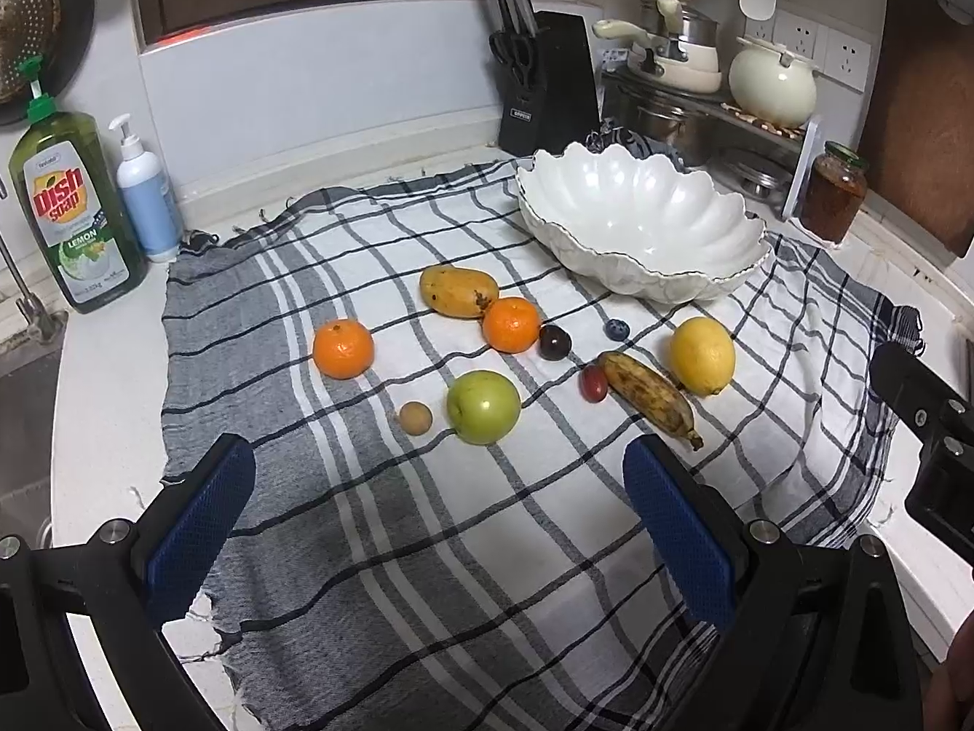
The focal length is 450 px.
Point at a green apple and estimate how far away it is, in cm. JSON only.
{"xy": [482, 398], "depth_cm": 27.4}
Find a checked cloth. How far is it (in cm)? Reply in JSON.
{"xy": [434, 595], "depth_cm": 21.5}
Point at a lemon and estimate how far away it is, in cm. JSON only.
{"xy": [700, 345], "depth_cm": 29.4}
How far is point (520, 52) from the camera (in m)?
0.547
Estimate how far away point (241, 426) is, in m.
0.302
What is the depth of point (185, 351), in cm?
35.6
